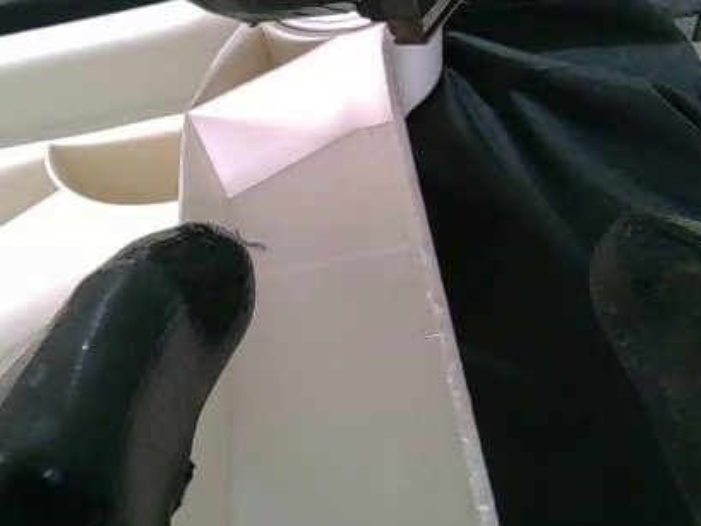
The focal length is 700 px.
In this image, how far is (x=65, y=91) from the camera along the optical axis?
0.219 metres

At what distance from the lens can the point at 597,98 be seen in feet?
0.671

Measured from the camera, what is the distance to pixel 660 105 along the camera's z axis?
0.197 meters

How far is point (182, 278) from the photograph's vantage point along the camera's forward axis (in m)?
0.080

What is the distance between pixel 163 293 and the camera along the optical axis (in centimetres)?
7.5

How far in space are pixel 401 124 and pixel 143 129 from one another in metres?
0.065

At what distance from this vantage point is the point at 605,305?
0.332ft

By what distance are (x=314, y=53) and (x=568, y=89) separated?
0.092 m

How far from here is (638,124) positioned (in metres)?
0.199

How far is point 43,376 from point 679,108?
19.5 cm

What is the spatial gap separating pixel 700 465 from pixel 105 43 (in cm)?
19.3

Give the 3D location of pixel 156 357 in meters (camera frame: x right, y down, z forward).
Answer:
(-0.019, 0.009, 0.071)

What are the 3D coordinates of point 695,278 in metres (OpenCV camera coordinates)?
(0.038, 0.002, 0.076)

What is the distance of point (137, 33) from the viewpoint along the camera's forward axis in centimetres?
20.4

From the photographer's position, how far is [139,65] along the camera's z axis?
21.2cm

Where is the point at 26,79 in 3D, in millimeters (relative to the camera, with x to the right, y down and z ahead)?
(-102, -58, 216)
